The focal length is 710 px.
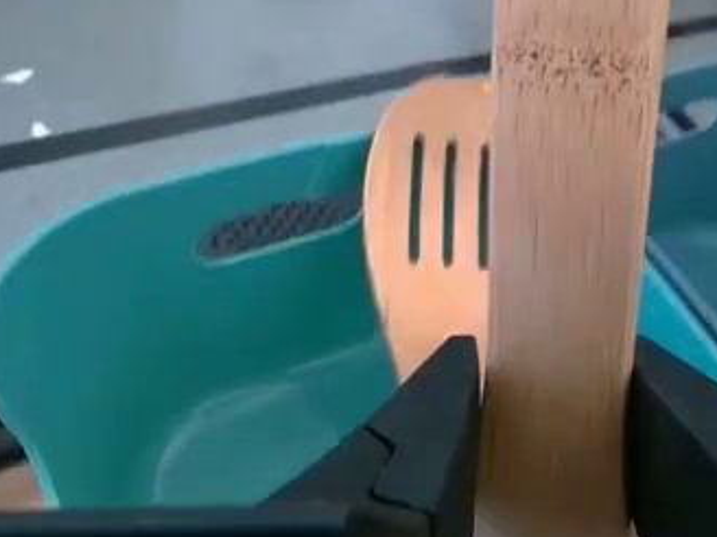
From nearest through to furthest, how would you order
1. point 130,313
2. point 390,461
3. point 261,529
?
point 261,529 → point 390,461 → point 130,313

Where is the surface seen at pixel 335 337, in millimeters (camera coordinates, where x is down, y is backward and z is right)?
(29, -311, -8)

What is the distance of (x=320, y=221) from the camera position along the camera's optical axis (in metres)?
0.26

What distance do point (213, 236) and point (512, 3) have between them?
17.9cm

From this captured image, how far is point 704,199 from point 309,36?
1500 millimetres

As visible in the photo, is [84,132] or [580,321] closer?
[580,321]

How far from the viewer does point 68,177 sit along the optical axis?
143.4 cm

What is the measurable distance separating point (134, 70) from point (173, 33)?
15.3 cm

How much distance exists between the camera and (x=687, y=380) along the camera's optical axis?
8.3 centimetres

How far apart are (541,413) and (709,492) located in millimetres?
26

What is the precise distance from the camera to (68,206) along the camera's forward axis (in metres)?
1.39

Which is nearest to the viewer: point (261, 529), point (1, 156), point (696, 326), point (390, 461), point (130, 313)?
point (261, 529)

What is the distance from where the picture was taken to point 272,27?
174.5 cm

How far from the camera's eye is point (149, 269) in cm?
23.6

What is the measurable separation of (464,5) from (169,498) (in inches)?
71.84

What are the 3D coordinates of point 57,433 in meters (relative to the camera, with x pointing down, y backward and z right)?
(0.047, -0.220, -0.084)

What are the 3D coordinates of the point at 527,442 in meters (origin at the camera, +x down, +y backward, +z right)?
(0.023, -0.090, 0.022)

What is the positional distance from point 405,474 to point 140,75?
1.67 metres

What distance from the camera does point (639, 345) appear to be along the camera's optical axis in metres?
0.10

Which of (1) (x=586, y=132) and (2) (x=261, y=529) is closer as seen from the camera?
(2) (x=261, y=529)

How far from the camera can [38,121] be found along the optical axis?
1.51 metres

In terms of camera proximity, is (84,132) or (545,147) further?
(84,132)

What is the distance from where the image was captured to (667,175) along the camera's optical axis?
34.4 centimetres
